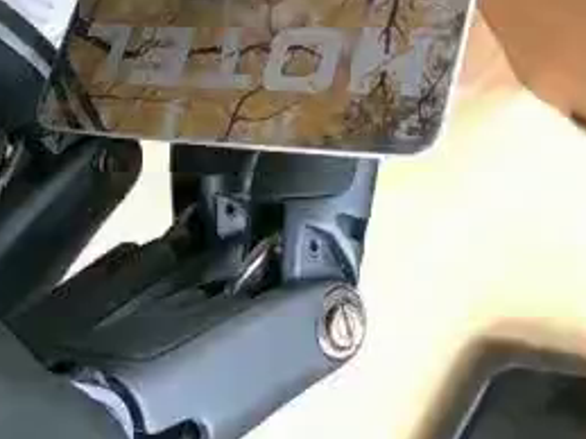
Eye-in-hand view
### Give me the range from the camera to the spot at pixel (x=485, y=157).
The camera is separated from the spot at pixel (x=485, y=157) by 320 millimetres.

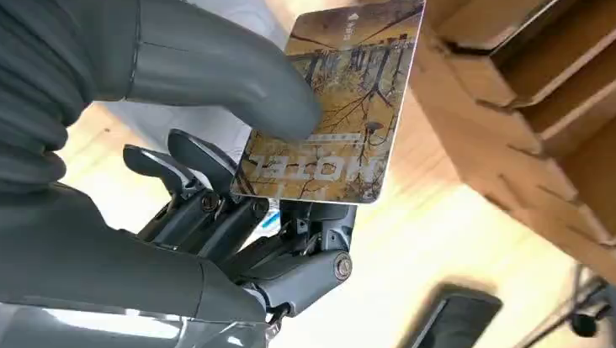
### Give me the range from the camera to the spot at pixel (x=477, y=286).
The camera is separated from the spot at pixel (x=477, y=286) by 333 millimetres.

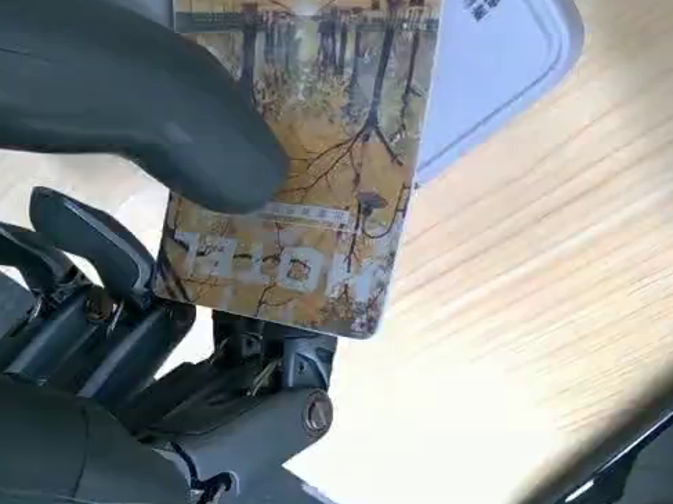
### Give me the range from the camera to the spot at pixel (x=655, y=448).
The camera is separated from the spot at pixel (x=655, y=448) by 288 millimetres.

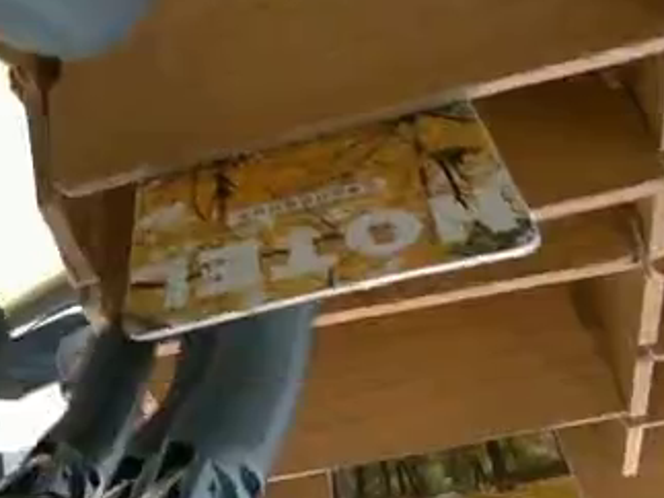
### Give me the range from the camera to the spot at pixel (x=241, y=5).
The camera is separated from the spot at pixel (x=241, y=5) by 158 millimetres.

